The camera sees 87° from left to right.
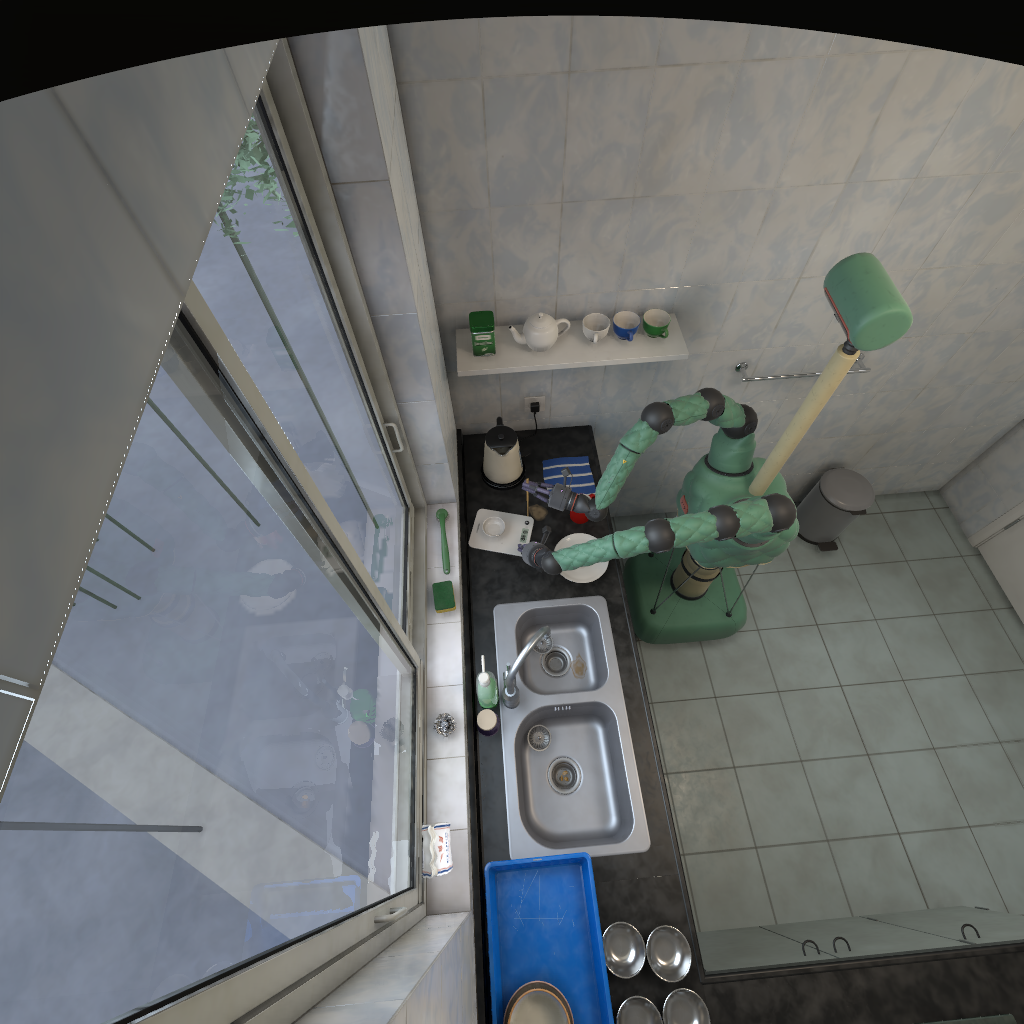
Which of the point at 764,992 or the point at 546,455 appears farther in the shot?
the point at 546,455

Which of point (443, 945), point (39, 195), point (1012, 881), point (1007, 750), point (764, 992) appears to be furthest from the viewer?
point (1007, 750)

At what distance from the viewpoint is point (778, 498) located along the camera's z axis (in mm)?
1578

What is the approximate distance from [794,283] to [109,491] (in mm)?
2013

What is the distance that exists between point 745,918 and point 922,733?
3.699 feet

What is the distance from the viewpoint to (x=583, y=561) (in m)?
1.62

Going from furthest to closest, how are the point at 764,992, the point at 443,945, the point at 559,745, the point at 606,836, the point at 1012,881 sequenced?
the point at 1012,881 → the point at 559,745 → the point at 606,836 → the point at 764,992 → the point at 443,945

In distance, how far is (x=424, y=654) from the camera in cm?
162.2

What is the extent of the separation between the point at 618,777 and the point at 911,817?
4.851 feet

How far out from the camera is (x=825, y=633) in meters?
2.59

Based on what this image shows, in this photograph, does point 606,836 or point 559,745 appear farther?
point 559,745

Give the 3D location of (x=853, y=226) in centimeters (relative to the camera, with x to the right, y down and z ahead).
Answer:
(101.4, -84.8, 158.7)

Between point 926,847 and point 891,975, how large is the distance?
108.9cm

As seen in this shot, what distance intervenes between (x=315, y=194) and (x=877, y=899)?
9.579ft

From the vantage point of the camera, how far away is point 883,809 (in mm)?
2204

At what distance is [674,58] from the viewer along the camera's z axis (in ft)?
3.94

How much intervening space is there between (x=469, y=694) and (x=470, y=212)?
140.2 centimetres

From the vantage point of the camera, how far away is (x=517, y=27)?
1133mm

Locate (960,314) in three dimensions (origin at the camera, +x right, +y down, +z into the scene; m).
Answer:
(1.606, -0.707, 1.912)

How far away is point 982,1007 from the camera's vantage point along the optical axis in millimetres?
1295

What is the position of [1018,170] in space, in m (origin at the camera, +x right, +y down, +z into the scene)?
(1.407, -0.948, 1.483)

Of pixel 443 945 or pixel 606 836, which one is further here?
pixel 606 836

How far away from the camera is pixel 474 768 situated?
5.108 ft
